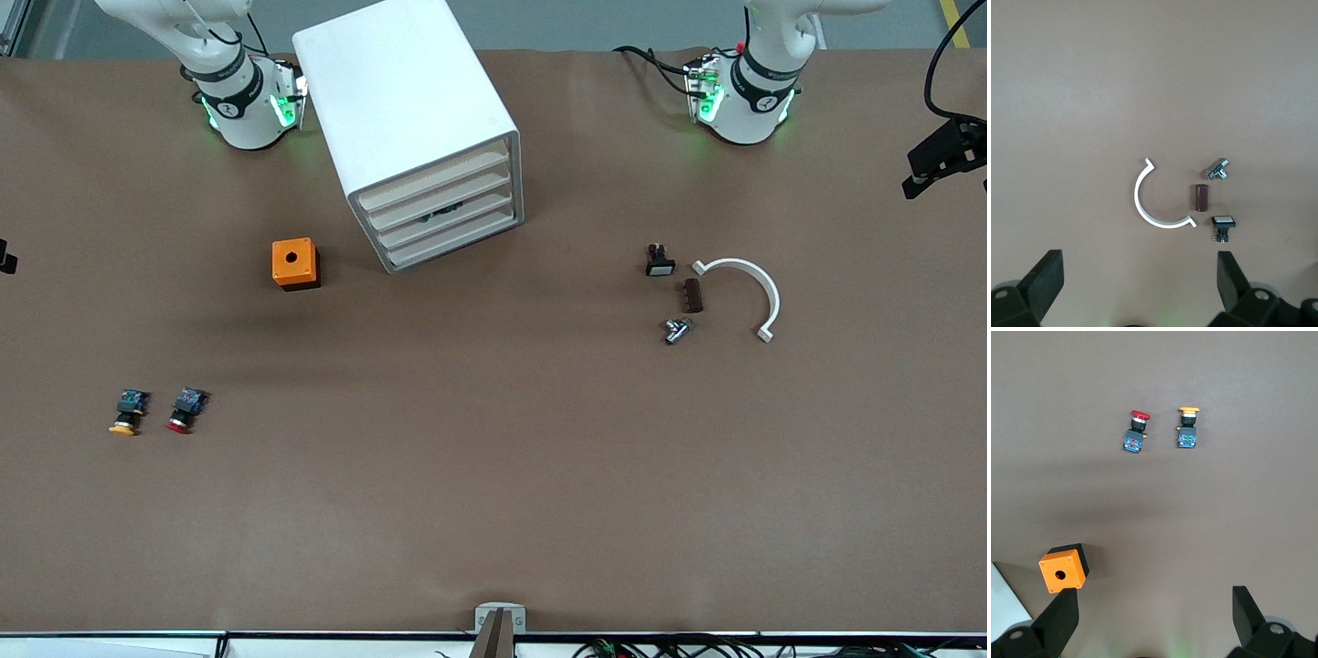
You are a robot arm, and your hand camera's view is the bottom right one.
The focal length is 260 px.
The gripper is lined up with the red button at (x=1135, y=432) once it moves 2 inches to the left and 6 inches up.
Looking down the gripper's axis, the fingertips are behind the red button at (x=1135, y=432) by 14 inches.
